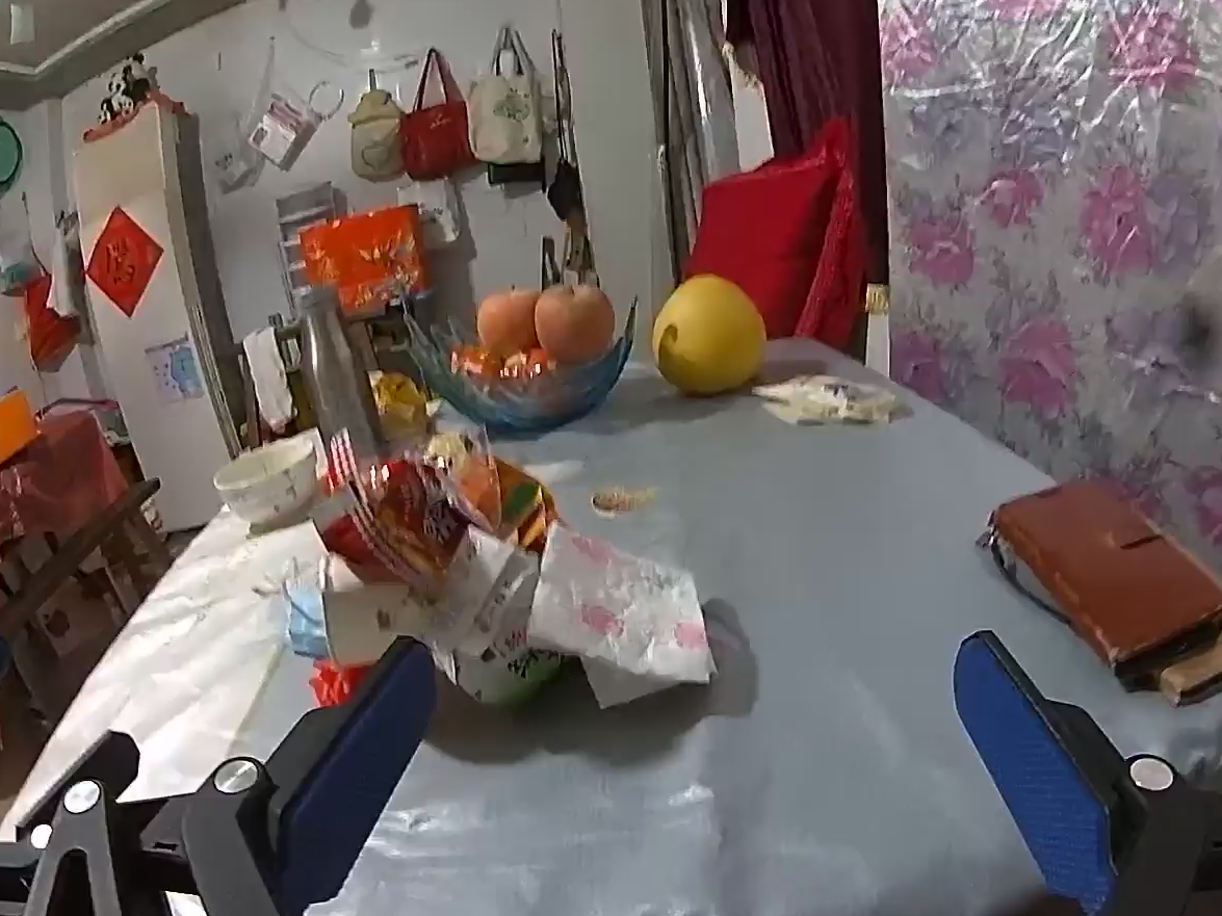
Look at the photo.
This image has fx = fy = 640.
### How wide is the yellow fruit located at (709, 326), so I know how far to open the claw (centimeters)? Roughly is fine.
about 13 centimeters

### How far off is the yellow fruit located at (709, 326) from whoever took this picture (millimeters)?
about 709 millimeters

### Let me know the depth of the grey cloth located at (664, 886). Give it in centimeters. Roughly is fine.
about 22 centimeters

